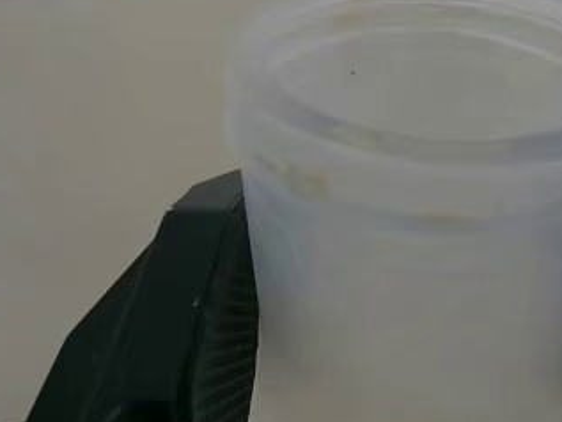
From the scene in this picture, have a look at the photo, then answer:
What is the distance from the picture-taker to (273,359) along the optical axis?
0.084m

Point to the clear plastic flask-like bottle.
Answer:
(444,181)

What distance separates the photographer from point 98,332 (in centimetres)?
6.7

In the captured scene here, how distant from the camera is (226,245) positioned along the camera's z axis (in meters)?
0.072

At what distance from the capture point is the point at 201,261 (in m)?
0.069

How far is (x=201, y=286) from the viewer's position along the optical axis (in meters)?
0.066

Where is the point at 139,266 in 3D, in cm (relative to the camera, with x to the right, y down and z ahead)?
(-1.4, 0.5, 7.2)

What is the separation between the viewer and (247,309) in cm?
7.6

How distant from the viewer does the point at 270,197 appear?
0.232ft

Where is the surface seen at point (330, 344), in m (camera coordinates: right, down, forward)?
(0.005, 0.014, 0.078)

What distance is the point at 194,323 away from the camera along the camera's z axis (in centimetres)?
6.4
